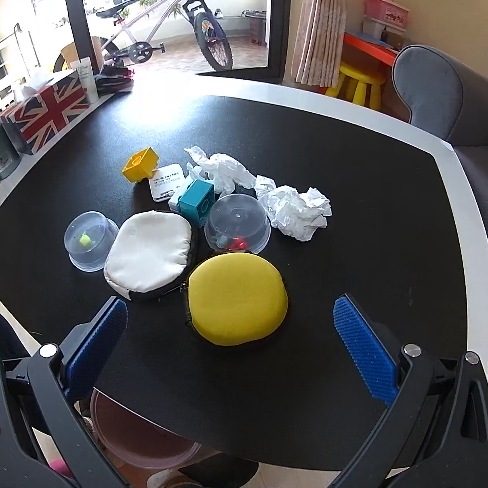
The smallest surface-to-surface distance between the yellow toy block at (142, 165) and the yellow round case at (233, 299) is 12.9 cm.
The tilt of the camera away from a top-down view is 31°.
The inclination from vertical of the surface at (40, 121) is 1°.
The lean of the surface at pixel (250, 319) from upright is 86°.
